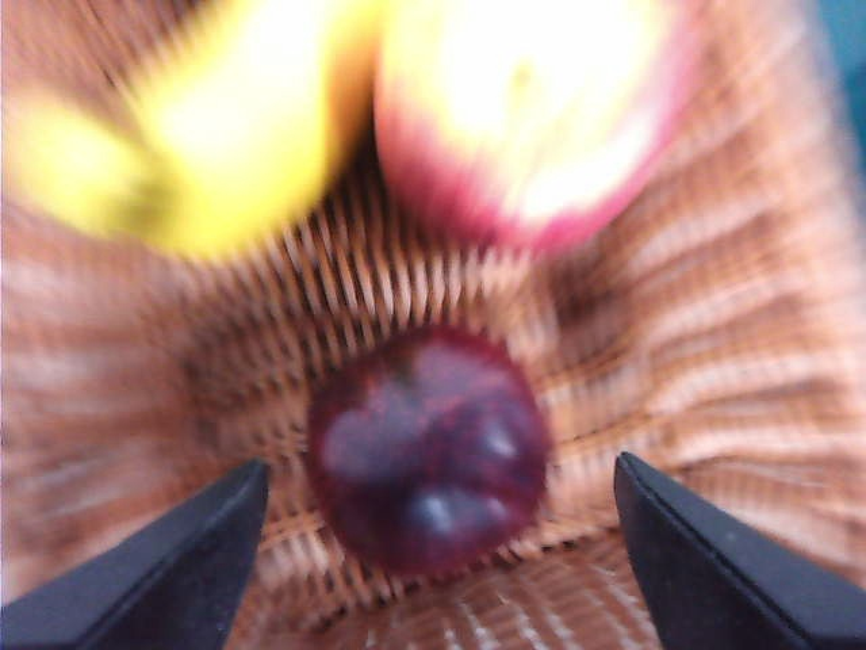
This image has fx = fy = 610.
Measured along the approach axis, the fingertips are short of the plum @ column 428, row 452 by 9mm.
